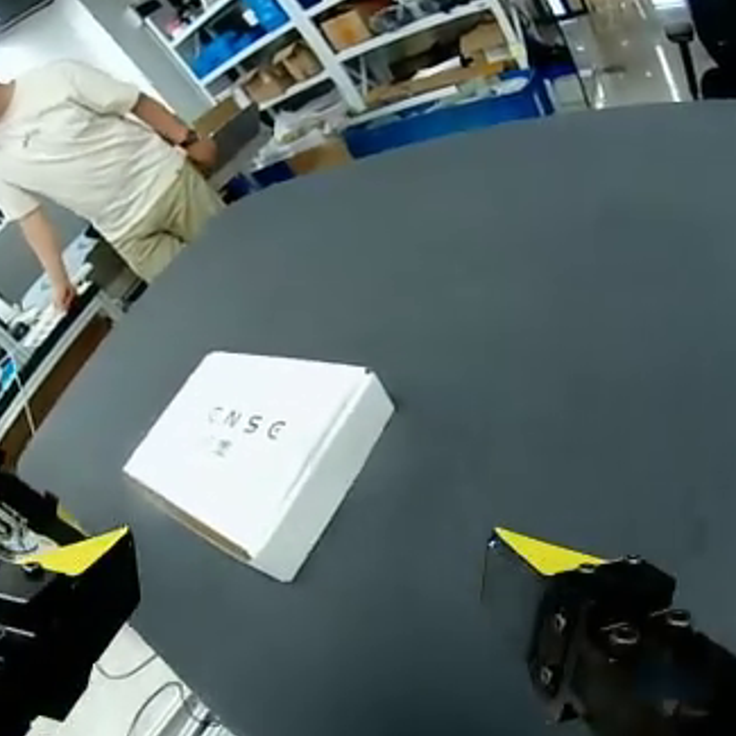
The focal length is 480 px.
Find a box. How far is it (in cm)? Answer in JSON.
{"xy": [263, 454], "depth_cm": 29.8}
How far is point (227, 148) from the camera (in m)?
2.26
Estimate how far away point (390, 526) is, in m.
0.26
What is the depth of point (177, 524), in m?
0.36
